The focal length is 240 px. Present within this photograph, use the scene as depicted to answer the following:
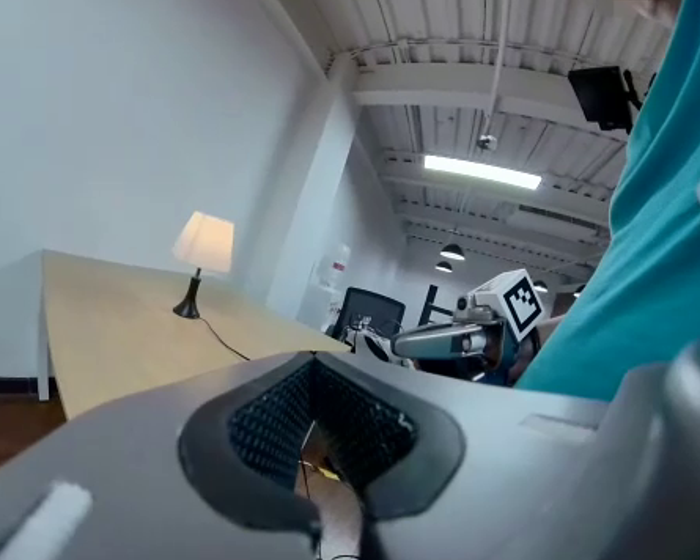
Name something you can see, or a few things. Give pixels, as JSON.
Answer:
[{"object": "lamp", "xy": [202, 257]}]

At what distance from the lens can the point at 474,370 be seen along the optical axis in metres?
0.299

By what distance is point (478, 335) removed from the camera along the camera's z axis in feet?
0.925

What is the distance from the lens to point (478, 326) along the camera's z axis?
0.286m

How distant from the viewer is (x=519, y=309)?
0.928 feet
